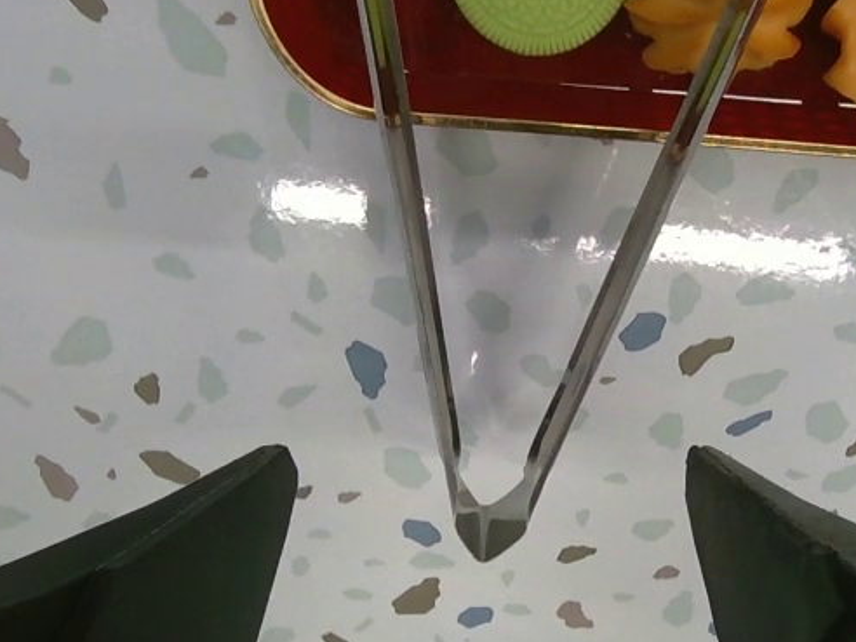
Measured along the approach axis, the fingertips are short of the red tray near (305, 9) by 8.6 centimetres.
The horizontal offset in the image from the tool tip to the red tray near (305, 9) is 4.3 centimetres left.
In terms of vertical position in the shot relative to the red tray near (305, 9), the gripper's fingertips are further down.
